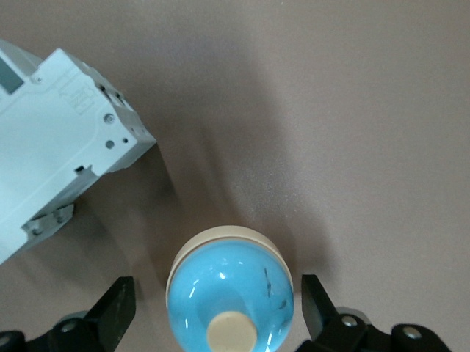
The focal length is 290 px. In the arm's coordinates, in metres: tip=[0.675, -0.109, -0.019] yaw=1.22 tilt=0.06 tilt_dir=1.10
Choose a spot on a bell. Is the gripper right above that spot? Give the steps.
Bell: at (231, 290)
Spot straight below the gripper: (217, 280)
Gap right in the image ≈ 0.006 m
Gap up in the image ≈ 0.019 m (measured in the arm's xy plane; from this camera angle, the point appears below the landing spot)
Image right, in the arm's axes = (cos(yaw), sin(yaw)) = (cos(1.22), sin(1.22)) = (0.344, 0.939)
Image up, in the arm's axes = (-sin(yaw), cos(yaw)) = (-0.939, 0.344)
Move = gap right · image right + gap up · image up = 0.006 · (0.344, 0.939) + 0.019 · (-0.939, 0.344) = (-0.016, 0.012) m
New position = tip + move = (0.675, -0.109) + (-0.016, 0.012) = (0.659, -0.097) m
Distance to move = √((-0.016)² + 0.012²) = 0.02000 m
Lined up (within 0.02 m)? 0.02000 ≥ 0.02, so no
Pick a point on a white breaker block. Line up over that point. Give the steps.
White breaker block: at (59, 162)
Spot straight below the gripper: (217, 280)
Gap right in the image ≈ -0.057 m
Gap up in the image ≈ 0.073 m
Image right, in the arm's axes = (cos(yaw), sin(yaw)) = (cos(1.22), sin(1.22)) = (0.344, 0.939)
Image up, in the arm's axes = (-sin(yaw), cos(yaw)) = (-0.939, 0.344)
Move = gap right · image right + gap up · image up = -0.057 · (0.344, 0.939) + 0.073 · (-0.939, 0.344) = (-0.088, -0.028) m
New position = tip + move = (0.675, -0.109) + (-0.088, -0.028) = (0.587, -0.137) m
Distance to move = √((-0.088)² + (-0.028)²) = 0.092 m
Lined up to begin with (within 0.02 m)? 0.092 ≥ 0.02, so no
